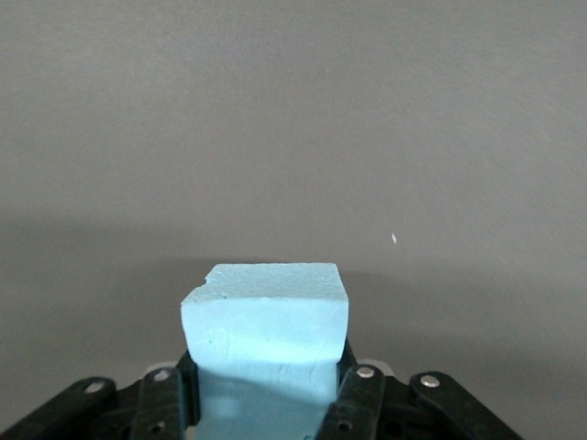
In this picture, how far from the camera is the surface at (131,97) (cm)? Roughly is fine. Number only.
21
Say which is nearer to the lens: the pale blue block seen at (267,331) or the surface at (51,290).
pale blue block seen at (267,331)
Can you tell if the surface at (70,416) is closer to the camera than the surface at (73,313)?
yes
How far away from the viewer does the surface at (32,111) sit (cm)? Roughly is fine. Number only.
22
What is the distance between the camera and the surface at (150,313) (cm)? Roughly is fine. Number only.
24
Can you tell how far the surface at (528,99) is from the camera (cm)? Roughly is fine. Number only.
22
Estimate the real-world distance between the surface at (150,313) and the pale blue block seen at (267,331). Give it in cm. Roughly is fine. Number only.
15
